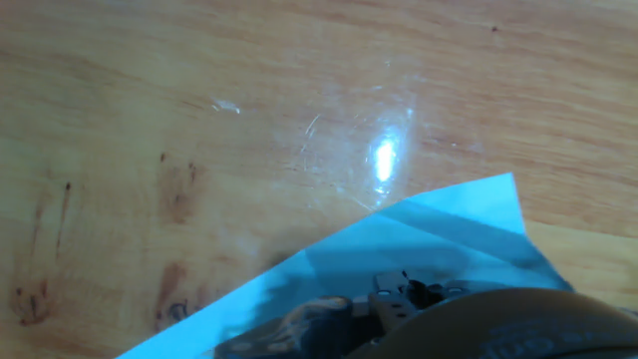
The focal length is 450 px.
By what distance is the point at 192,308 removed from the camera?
0.957 ft

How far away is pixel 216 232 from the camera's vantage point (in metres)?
0.29

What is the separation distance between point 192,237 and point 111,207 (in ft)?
0.19

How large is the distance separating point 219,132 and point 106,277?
12.0cm

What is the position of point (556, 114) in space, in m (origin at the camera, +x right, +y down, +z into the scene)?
(0.149, -0.044, 0.293)

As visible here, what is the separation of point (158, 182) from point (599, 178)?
285mm

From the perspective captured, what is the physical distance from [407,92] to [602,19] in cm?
13.7

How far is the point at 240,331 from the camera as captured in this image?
289 millimetres

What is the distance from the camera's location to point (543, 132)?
293mm

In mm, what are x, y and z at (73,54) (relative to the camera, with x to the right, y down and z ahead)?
(-169, -86, 304)

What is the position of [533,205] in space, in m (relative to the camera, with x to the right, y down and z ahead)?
(0.133, 0.015, 0.290)

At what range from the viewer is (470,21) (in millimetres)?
299

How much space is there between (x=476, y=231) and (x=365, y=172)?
80 millimetres

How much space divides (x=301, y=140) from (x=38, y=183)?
0.578ft

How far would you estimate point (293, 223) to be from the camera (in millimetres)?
293

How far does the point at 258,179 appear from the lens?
0.970 ft

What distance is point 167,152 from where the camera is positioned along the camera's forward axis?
0.979ft

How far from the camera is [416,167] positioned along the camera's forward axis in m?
0.29
